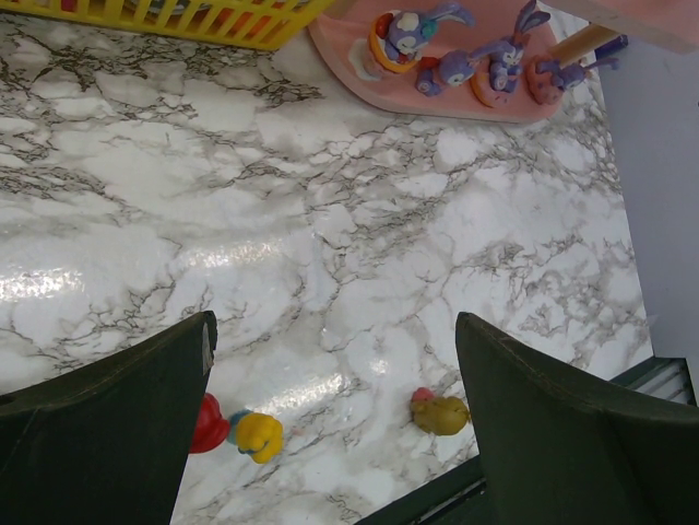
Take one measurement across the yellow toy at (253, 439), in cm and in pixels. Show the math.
True size ~ 2.7 cm
Opposite edges: (250, 455), (260, 414)
Size in pixels = sqrt((260 - 250)**2 + (455 - 414)**2) = 42 px
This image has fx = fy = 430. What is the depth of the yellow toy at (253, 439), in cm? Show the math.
Distance = focal length * true size / size in pixels = 430 * 2.7 / 42 = 27.6 cm
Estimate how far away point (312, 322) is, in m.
0.363
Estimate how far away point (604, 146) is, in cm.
68.7
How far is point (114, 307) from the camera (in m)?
0.284
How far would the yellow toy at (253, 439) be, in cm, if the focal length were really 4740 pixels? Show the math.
Distance = focal length * true size / size in pixels = 4740 * 2.7 / 42 = 304.7 cm
